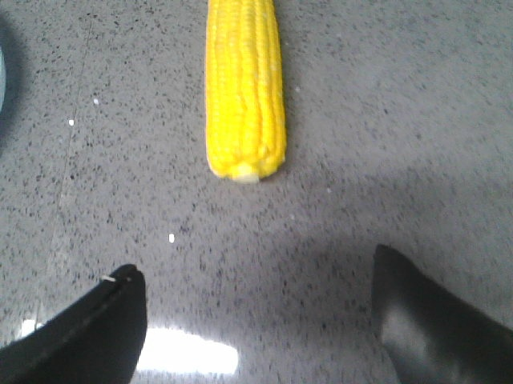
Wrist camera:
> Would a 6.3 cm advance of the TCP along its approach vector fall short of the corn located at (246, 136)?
yes
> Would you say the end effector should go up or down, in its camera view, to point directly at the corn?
up
